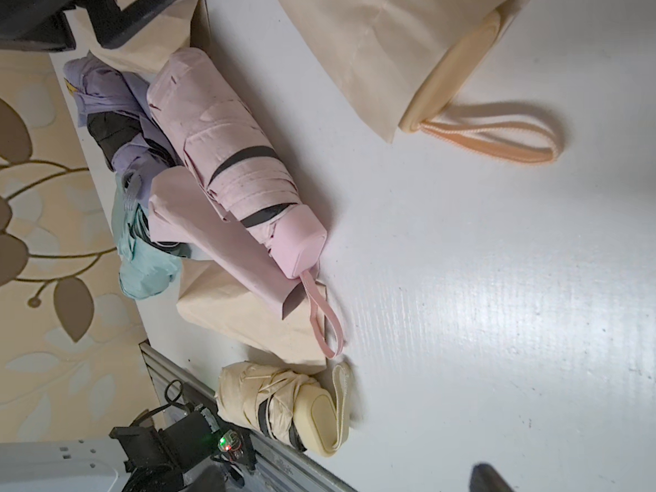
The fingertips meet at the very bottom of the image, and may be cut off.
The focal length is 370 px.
For alignment with the bare cream umbrella at pixel (281, 406), would you move the gripper left or right?
Answer:
left
Compute the distance from the fingertips to the bare pink umbrella at pixel (229, 163).
Answer:
19.8 centimeters
With 8 centimeters more along my pointing direction, would I still be short of the bare cream umbrella at pixel (281, 406)?
Answer:
yes
